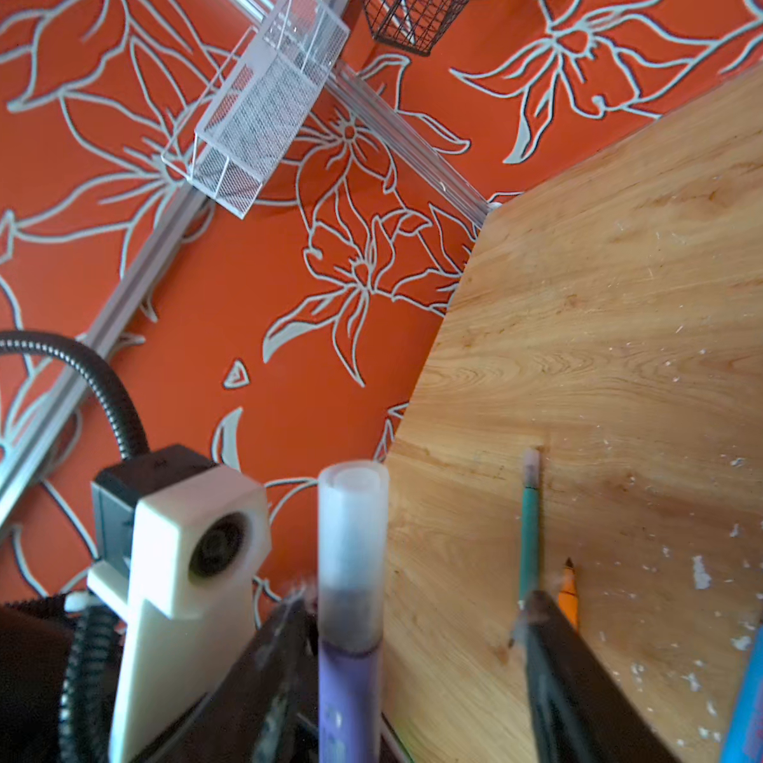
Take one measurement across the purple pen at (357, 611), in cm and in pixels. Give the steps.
True size ≈ 1.4 cm
Endpoints: (318, 611), (382, 611)
Apparent size = 382 − 318 = 64 px
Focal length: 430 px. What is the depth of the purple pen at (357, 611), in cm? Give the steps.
Depth = focal length × true size / apparent size = 430 × 1.4 / 64 = 9.4 cm
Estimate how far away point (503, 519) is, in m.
0.43
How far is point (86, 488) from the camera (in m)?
0.54
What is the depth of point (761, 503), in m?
0.27
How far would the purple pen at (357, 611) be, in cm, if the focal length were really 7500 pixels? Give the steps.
Depth = focal length × true size / apparent size = 7500 × 1.4 / 64 = 164.1 cm
